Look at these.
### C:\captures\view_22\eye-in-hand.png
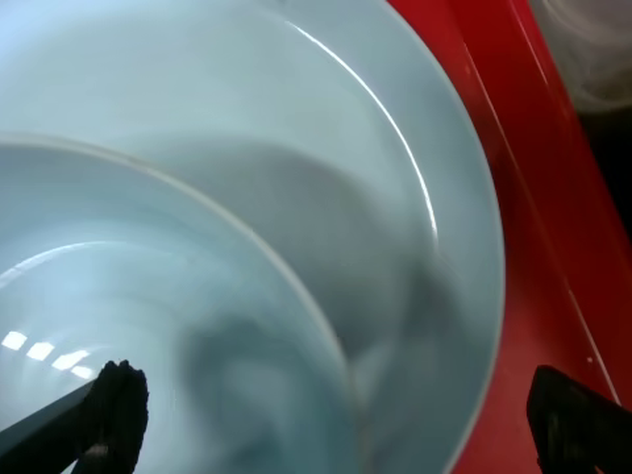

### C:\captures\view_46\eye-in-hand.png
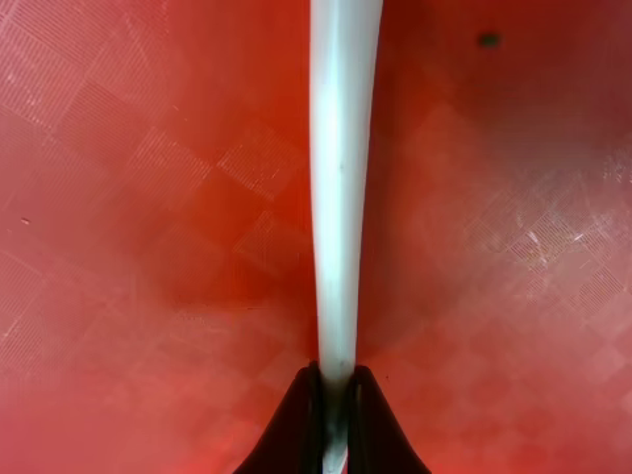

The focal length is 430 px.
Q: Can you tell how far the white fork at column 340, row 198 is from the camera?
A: 8.1 cm
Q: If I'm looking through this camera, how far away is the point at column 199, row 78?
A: 7.4 cm
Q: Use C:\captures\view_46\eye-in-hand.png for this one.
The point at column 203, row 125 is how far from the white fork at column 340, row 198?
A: 2.8 cm
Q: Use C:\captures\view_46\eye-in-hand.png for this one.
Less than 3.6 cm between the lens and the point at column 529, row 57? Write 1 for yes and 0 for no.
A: 0
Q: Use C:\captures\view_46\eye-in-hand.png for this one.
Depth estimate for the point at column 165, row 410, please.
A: 10.5 cm
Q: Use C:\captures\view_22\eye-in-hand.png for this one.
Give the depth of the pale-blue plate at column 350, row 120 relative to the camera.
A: 12.1 cm
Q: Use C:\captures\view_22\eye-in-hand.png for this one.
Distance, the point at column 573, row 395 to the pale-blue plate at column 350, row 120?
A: 8.5 cm
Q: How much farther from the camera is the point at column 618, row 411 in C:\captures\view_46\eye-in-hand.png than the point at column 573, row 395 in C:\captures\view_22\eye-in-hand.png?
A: 5.4 cm
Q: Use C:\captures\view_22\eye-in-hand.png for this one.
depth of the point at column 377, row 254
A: 12.3 cm
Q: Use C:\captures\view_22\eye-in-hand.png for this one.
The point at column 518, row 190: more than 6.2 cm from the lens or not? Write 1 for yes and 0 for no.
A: 1
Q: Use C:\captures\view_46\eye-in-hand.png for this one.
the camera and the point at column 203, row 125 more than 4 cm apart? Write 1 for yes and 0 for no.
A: 1
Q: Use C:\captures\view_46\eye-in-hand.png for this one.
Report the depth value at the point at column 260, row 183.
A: 8.4 cm
